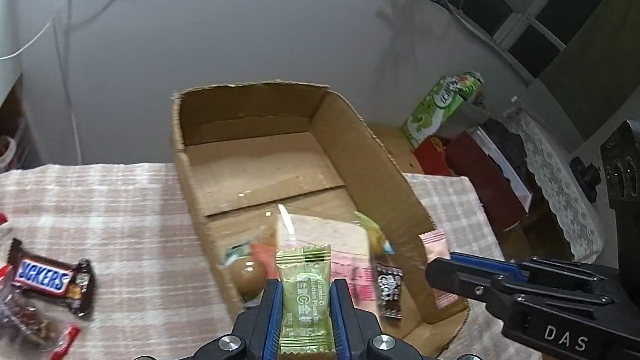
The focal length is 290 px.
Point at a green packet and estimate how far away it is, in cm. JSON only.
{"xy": [305, 266], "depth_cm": 12.5}
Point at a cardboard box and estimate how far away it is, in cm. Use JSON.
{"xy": [253, 148], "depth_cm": 27.6}
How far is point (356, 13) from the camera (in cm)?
51.9
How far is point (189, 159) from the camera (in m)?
0.240
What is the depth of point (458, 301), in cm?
21.2
